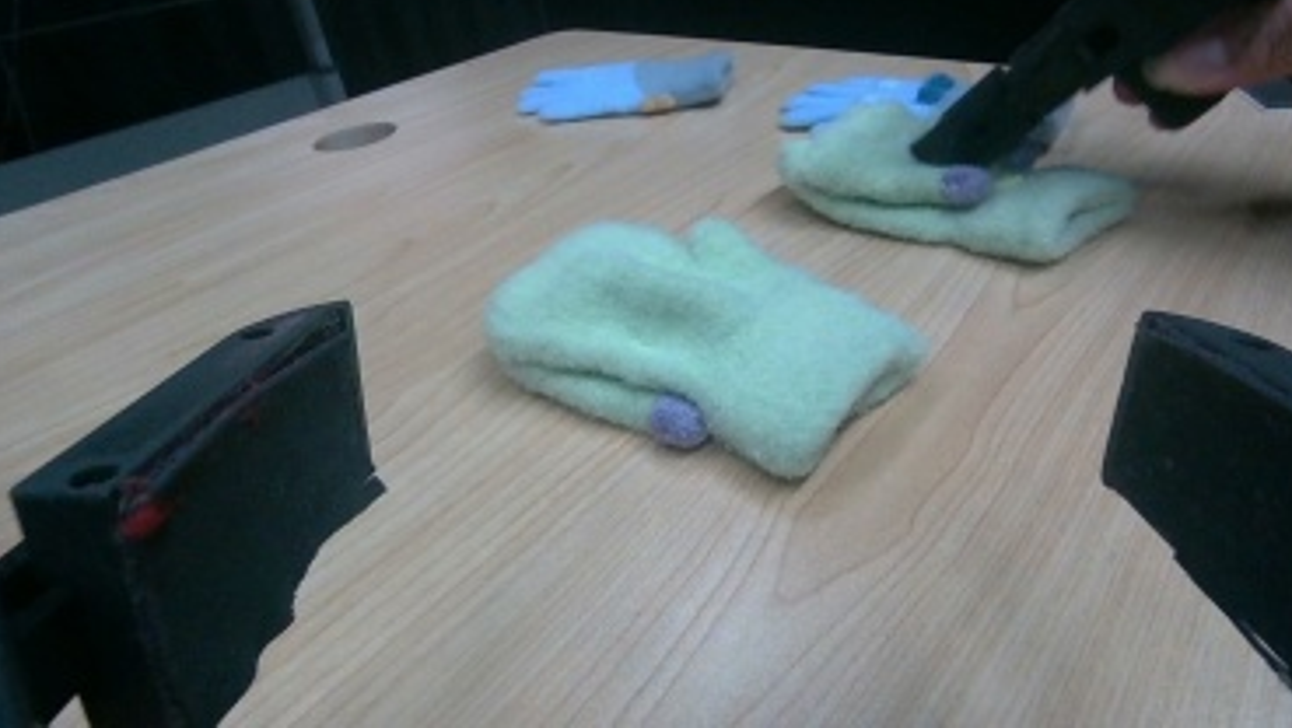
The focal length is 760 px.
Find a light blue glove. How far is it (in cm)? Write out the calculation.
Position in the image: (635, 89)
Opposite edges: (518, 98), (731, 79)
Span in the image = sqrt((731 - 518)**2 + (98 - 79)**2) = 214 px
Real span ~ 13.3 cm
Distance from the camera = focal length * real span / span in the image = 760 * 13.3 / 214 = 47.2 cm
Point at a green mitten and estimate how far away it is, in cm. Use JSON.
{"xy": [677, 334], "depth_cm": 20.5}
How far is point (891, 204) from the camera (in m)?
0.278
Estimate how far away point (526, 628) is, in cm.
15.4
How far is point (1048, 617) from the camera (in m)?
0.144
